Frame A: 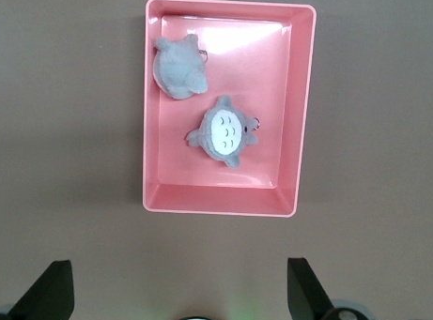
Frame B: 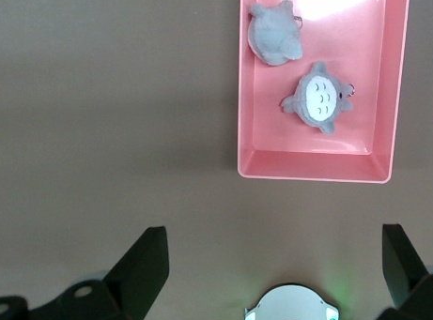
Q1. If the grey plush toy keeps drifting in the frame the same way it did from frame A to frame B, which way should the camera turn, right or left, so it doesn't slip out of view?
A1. right

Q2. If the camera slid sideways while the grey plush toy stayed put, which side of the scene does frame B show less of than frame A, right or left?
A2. right

